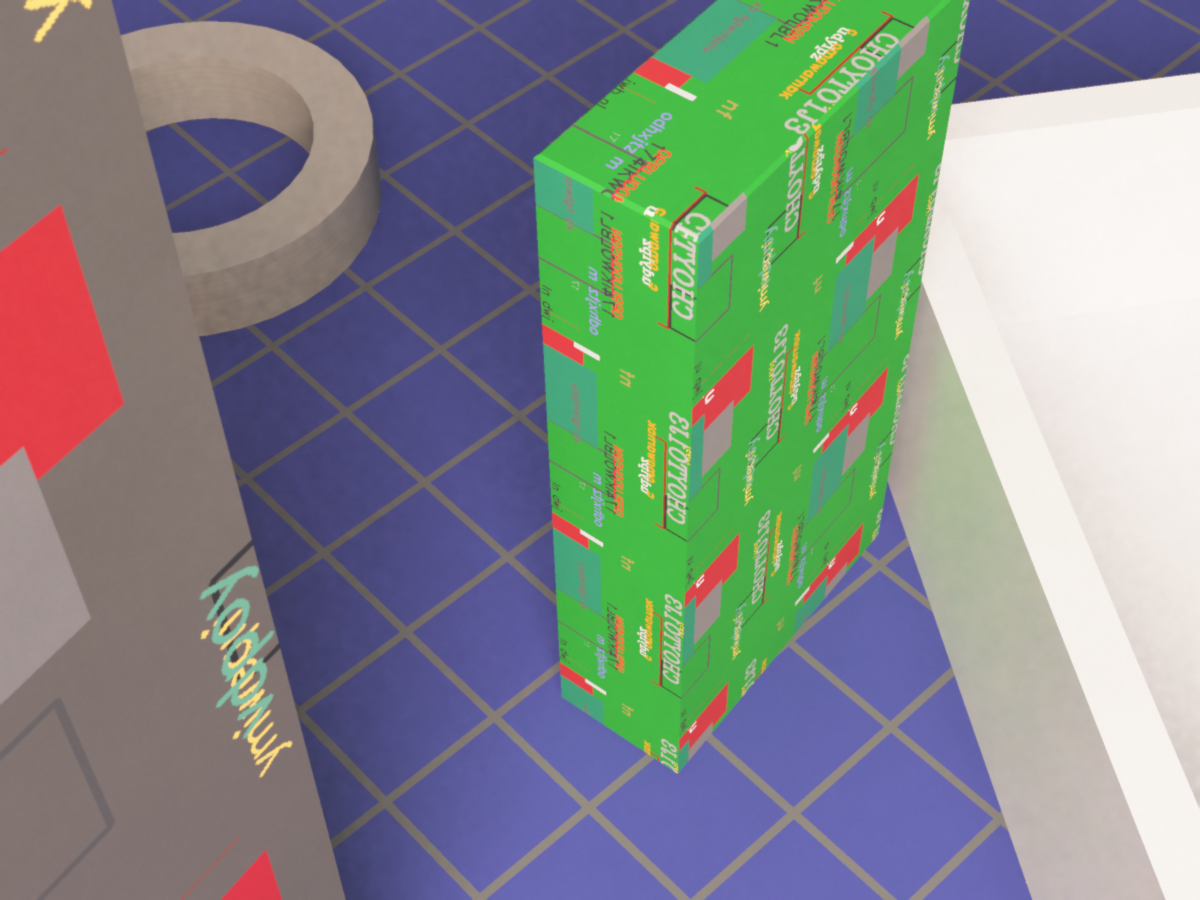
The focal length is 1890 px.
Measured from the camera, point (251, 855) is 286 millimetres away.
The box seen at (731, 340) and point (252, 285) differ in depth, and the closer of them is the box seen at (731, 340).
Between point (1049, 409) and point (891, 182), the object deeper in the scene is point (1049, 409).
In the comparison between point (3, 740) and point (897, 147), the closer to the camera is point (3, 740).
The range from the camera to point (642, 439) is 357 millimetres.
